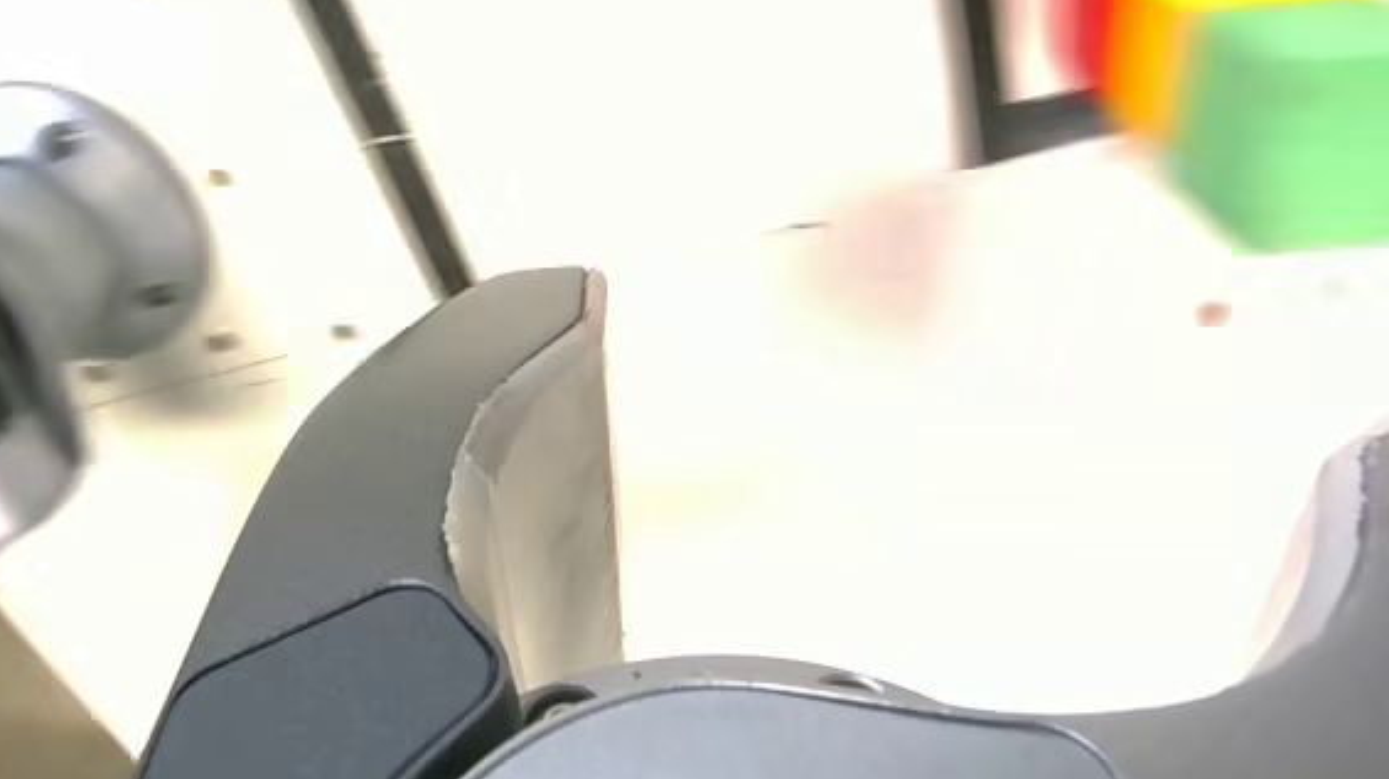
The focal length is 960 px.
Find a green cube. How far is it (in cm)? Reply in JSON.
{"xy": [1282, 121], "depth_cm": 18.1}
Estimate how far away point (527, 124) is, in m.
0.315
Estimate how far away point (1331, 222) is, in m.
0.186
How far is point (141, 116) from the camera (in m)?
0.324
